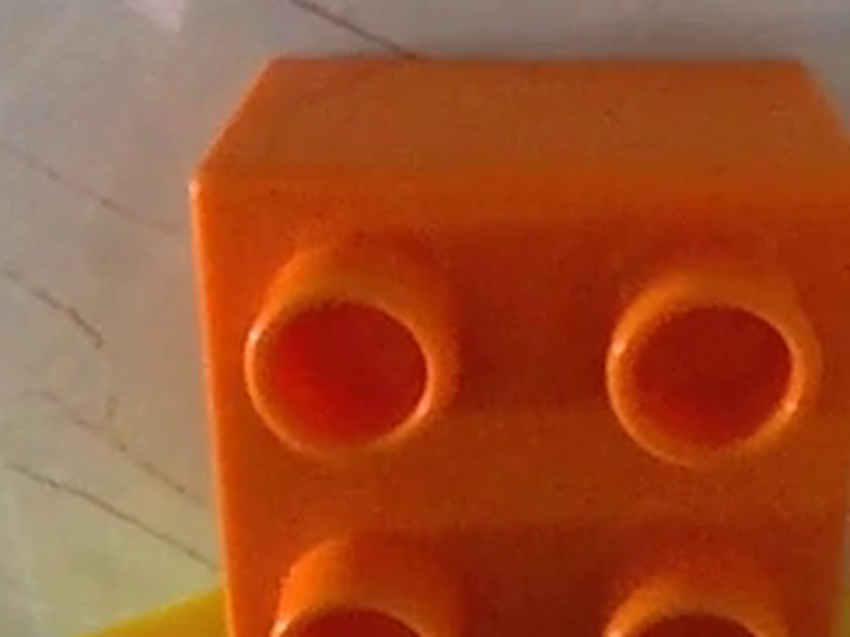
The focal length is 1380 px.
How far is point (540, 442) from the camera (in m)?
0.067
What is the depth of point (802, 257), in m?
0.064
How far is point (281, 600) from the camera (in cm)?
6.9
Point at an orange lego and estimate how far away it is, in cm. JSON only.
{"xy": [533, 313], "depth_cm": 6.5}
